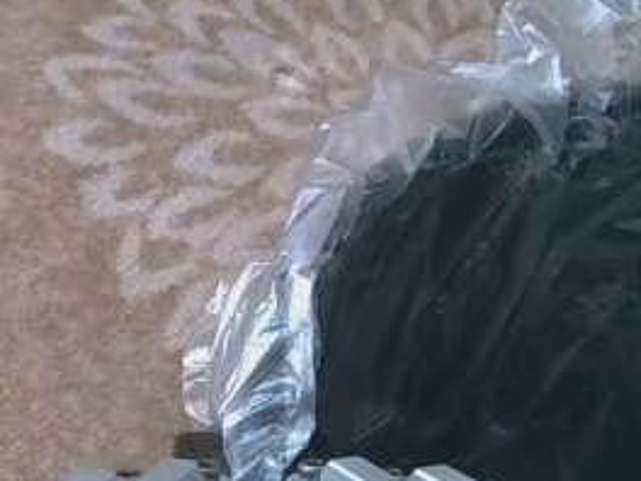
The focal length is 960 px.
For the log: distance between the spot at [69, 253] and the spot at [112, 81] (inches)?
5.1 inches
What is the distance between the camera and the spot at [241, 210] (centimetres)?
53.3 centimetres
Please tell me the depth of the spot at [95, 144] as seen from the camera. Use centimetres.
52.7 centimetres
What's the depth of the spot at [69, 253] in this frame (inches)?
19.0 inches
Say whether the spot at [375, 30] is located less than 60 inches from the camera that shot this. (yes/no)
yes
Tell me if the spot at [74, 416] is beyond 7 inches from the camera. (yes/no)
yes
